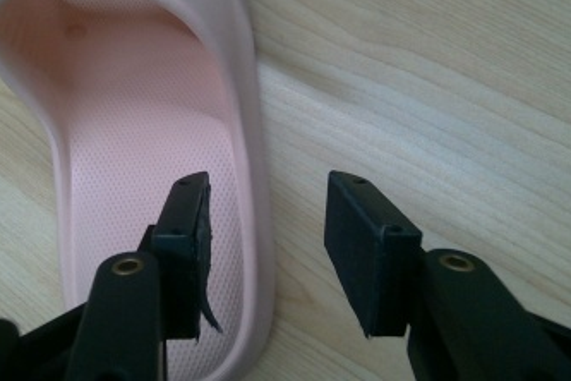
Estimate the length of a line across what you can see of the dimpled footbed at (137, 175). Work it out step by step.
Real size ~ 7.3 cm
Edges: (61, 199), (230, 148)
Size in the image = sqrt((230 - 61)**2 + (199 - 148)**2) = 177 px
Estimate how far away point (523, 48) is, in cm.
17.9
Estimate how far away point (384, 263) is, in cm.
7.2
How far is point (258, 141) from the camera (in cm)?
16.3
